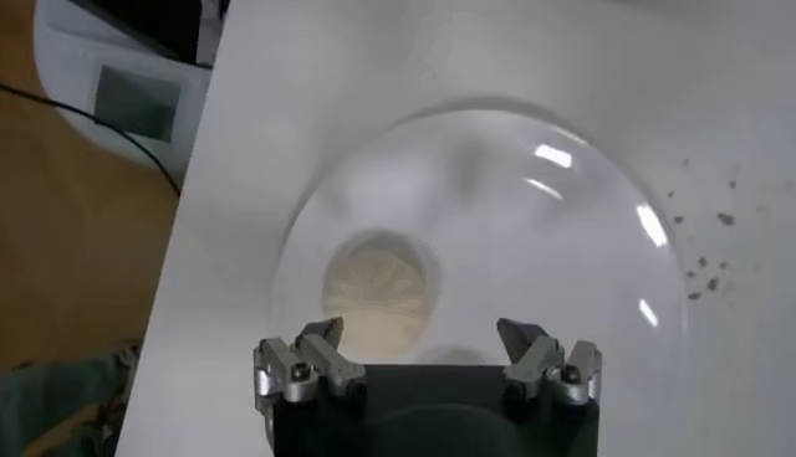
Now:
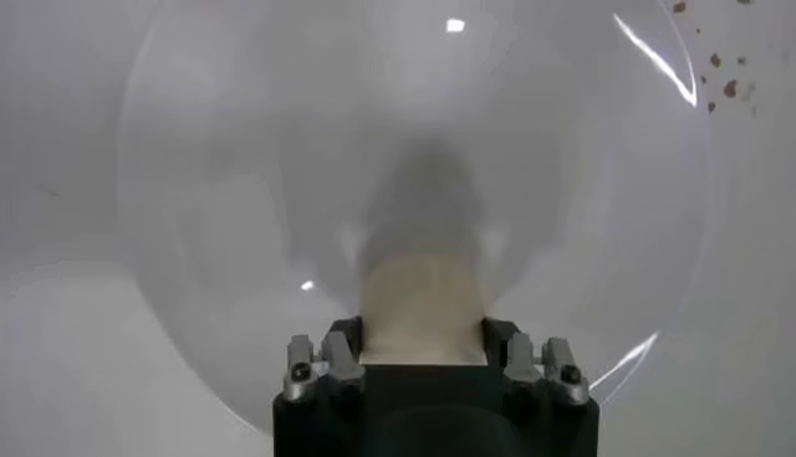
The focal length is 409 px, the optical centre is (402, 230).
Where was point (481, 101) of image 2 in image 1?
[524, 264]
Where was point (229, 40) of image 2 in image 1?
[363, 199]
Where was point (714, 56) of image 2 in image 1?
[702, 258]
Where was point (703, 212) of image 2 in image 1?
[680, 375]
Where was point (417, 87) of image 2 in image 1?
[481, 248]
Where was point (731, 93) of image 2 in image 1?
[713, 288]
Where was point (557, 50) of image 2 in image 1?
[584, 238]
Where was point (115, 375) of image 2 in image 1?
[231, 409]
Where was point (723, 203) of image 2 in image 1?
[699, 369]
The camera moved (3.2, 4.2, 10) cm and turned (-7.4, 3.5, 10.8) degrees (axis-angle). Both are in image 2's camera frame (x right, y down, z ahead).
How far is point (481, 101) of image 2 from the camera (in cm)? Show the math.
Same point in image 1: (524, 264)
Lens distortion: small
Without the rotation = (524, 264) rotated by (7.4, -3.5, -10.8) degrees = (497, 190)
Disparity in y = 190 − 101 = 89 px
Pixels from centre = 190 − 230 = -40 px
Depth = (focal length × move down − pixels from centre × move ahead) ÷ disparity = (409 × 4.2 − (-40) × 10) ÷ 89 = (1717.8 − (-400)) ÷ 89 = 2117.8 ÷ 89 = 23.8 cm
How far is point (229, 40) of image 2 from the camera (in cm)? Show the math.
Same point in image 1: (363, 199)
Lens distortion: small
Without the rotation = (363, 199) rotated by (7.4, -3.5, -10.8) degrees = (327, 155)
Disparity in y = 155 − 40 = 115 px
Pixels from centre = 155 − 230 = -75 px
Depth = (focal length × move down − pixels from centre × move ahead) ÷ disparity = (409 × 4.2 − (-75) × 10) ÷ 115 = (1717.8 − (-750)) ÷ 115 = 2467.8 ÷ 115 = 21.5 cm
